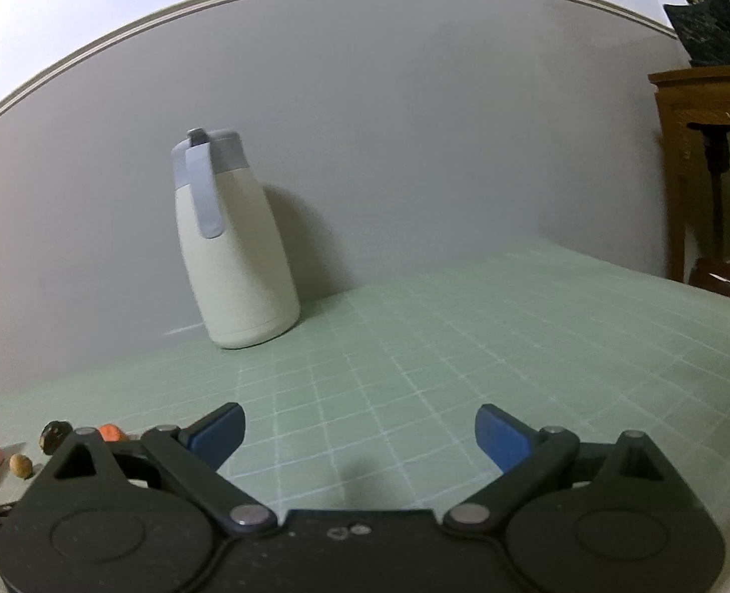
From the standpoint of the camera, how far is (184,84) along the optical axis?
0.46 m

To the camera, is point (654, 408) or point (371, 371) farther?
point (371, 371)

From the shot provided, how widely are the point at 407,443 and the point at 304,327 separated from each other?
26.9 cm

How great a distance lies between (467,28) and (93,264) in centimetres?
74.9

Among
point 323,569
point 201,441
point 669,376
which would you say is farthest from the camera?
point 669,376

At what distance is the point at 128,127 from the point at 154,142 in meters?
0.06

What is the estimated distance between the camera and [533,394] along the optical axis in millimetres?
232

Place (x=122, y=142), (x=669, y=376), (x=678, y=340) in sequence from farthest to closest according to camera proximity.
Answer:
(x=122, y=142) → (x=678, y=340) → (x=669, y=376)

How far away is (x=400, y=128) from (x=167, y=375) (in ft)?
1.59

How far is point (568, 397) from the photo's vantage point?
0.708ft

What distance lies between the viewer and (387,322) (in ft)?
1.38

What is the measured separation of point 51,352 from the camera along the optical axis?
50.0 cm

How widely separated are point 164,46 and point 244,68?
15.1 centimetres

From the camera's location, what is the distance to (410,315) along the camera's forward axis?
42.7cm

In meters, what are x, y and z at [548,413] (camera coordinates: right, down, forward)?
(0.117, 0.073, 0.209)

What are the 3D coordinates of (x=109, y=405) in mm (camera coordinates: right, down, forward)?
(-306, 125, 358)

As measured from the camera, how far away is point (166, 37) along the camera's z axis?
432mm

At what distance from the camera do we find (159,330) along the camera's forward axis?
0.54 m

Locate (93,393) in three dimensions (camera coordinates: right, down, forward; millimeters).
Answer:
(-372, 127, 401)

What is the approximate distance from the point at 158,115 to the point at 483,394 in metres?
0.58

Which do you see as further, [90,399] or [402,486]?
[90,399]

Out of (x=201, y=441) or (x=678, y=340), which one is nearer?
(x=201, y=441)

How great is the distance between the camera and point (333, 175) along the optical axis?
21.26 inches
